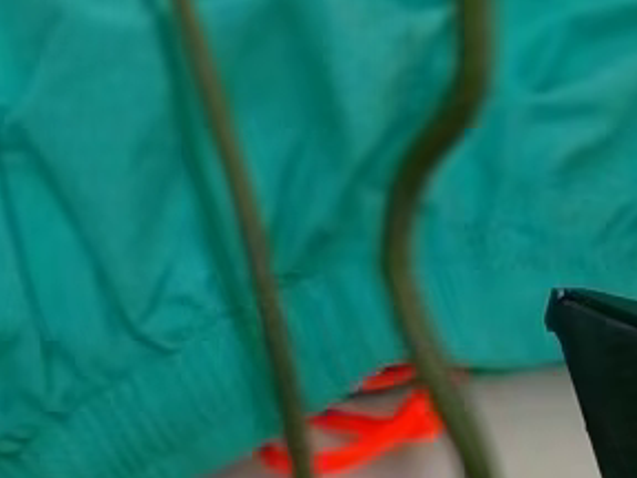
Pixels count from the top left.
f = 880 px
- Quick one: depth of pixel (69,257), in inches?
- 6.3 inches
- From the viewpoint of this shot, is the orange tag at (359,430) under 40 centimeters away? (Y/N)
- Y
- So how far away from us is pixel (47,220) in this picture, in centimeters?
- 16.0 centimeters
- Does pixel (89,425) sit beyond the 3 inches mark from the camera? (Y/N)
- Y
